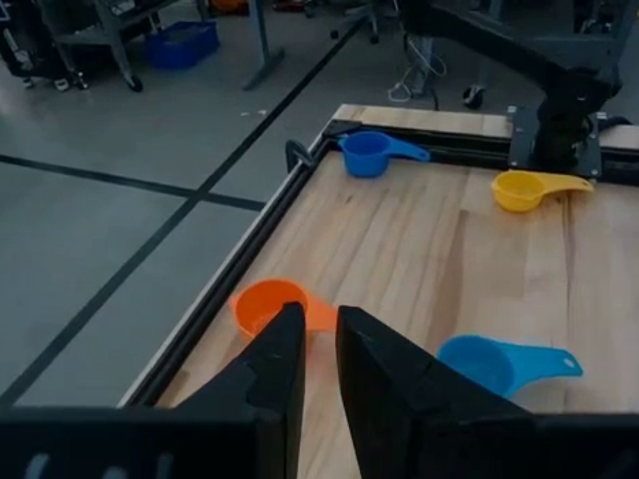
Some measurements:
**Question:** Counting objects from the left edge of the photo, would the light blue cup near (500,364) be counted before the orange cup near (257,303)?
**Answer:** no

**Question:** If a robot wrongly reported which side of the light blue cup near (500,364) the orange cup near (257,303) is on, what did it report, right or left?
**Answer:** right

